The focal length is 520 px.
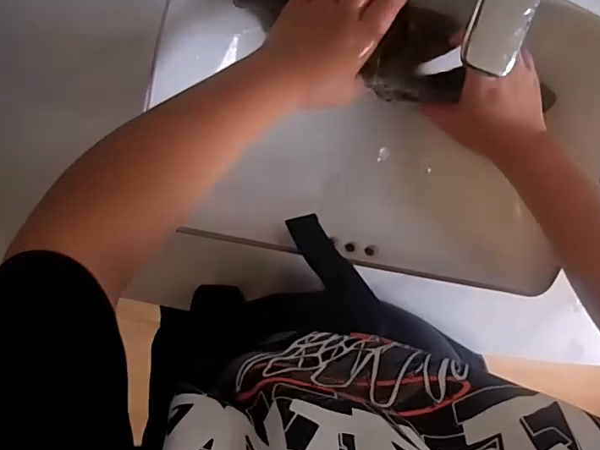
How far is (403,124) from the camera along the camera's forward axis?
571 mm

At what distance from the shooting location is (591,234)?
1.168 ft

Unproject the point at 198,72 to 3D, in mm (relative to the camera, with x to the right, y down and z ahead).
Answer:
(-100, -142, 472)

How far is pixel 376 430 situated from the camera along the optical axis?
9.30 inches

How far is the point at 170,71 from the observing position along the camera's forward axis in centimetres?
43.9

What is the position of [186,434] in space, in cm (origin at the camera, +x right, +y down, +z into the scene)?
(-5.5, 9.4, 22.2)

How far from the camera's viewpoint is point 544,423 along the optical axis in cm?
24.3

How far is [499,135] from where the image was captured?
0.420m

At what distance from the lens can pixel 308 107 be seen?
1.387 feet

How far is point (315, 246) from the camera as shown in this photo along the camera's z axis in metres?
0.471

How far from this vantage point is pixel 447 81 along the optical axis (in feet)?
1.384
